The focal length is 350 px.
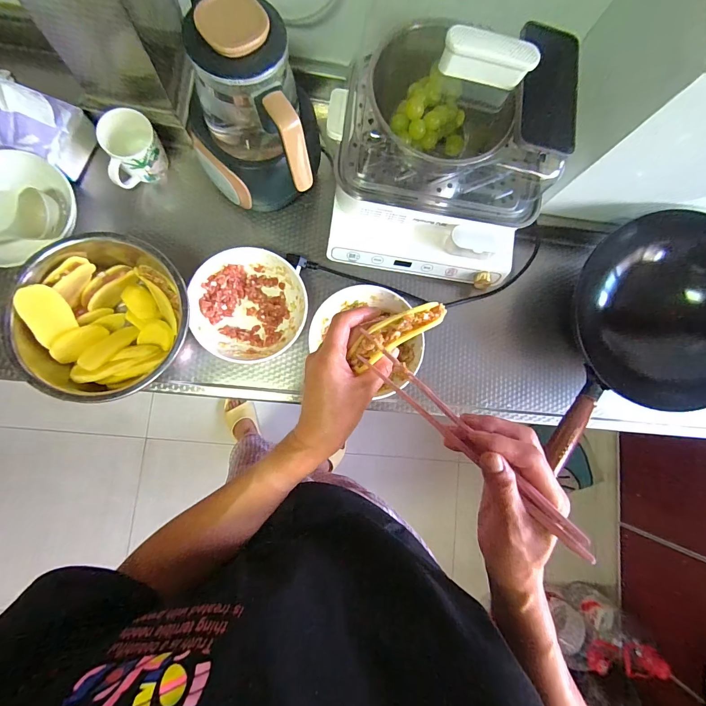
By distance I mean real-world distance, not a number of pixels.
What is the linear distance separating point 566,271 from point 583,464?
1140 mm

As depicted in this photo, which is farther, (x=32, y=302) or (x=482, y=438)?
(x=32, y=302)

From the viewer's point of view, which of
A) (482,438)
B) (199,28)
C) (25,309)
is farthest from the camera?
(25,309)

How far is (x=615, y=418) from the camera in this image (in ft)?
4.733

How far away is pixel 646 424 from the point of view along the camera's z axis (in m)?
1.318

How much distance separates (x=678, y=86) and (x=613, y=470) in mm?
1512

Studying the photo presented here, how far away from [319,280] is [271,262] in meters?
0.089

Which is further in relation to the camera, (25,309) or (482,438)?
(25,309)

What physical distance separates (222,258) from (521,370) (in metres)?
0.550

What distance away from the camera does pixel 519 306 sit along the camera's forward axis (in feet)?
2.169

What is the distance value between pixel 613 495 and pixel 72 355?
1844mm

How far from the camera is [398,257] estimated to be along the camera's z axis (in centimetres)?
58.7

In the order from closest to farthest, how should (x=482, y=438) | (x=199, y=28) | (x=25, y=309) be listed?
(x=482, y=438) < (x=199, y=28) < (x=25, y=309)

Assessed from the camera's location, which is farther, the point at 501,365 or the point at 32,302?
the point at 501,365

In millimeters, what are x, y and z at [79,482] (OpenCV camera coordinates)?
(-958, 454, 1237)

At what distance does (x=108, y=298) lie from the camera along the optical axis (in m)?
0.544

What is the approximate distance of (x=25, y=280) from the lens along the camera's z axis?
47.4cm

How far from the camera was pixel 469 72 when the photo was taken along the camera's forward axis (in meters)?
0.415

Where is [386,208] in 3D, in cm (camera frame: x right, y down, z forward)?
(5.1, -22.4, 54.5)

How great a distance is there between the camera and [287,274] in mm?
572

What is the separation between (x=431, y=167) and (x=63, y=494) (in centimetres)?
153.5

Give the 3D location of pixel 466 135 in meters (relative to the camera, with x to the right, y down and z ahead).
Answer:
(0.170, -0.325, 0.527)

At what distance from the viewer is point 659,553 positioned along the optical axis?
1.357 metres
